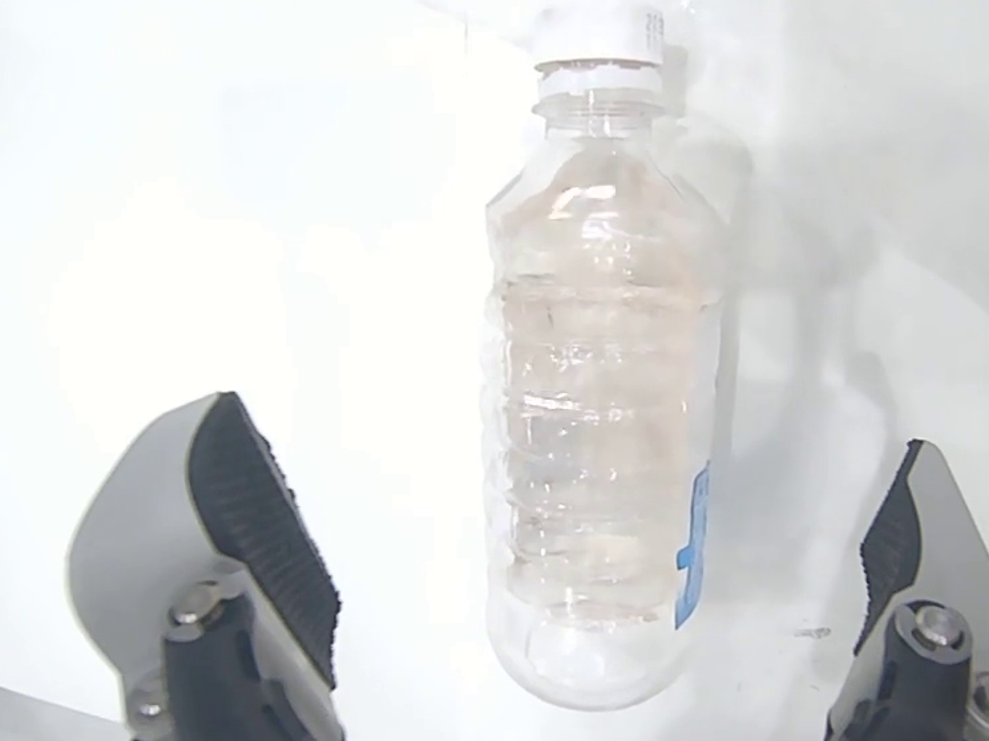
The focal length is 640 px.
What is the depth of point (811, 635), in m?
0.237
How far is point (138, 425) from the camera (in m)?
0.243
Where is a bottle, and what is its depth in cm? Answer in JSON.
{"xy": [608, 251], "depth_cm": 13.6}
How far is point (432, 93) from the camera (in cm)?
18.3
